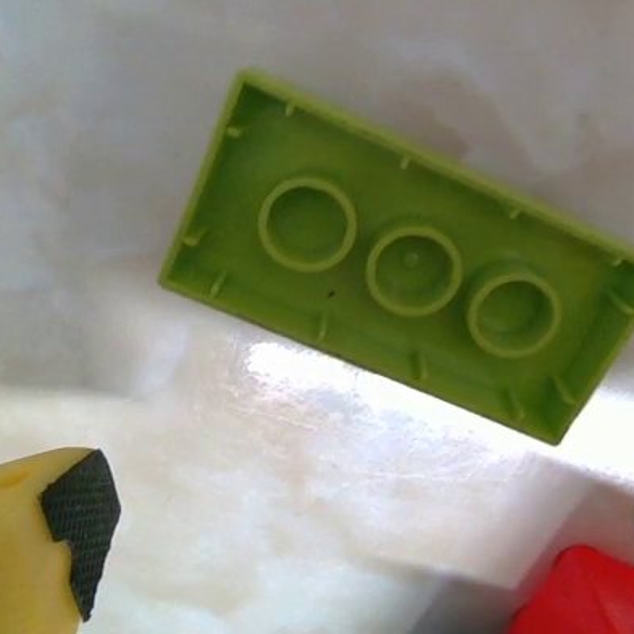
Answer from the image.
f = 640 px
Prompt: How wide must the gripper open to fit around the lime green lego near (328,231) (centimeters)?
Response: 3.1

Prompt: How long do you think the lime green lego near (328,231) is (centimeters)?
Response: 6.4

Prompt: Depth reading at the lime green lego near (328,231) (centimeters)?
Response: 9.0

